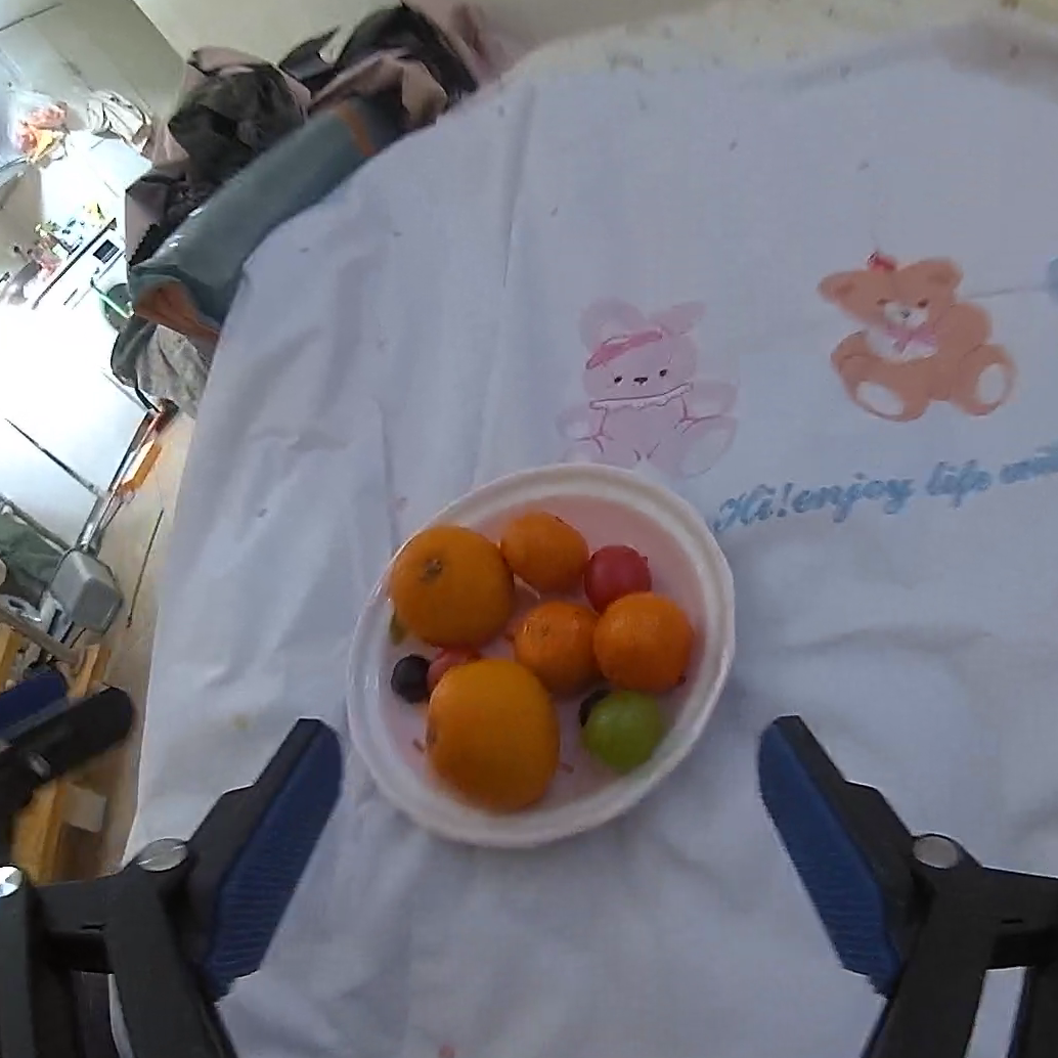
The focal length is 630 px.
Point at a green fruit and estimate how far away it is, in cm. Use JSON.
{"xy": [625, 730], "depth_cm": 24.1}
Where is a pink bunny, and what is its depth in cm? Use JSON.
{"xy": [641, 388], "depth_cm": 37.3}
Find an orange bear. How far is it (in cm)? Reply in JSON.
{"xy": [914, 338], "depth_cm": 29.4}
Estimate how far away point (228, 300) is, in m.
0.488
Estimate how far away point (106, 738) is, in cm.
14.8
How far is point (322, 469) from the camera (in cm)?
44.5
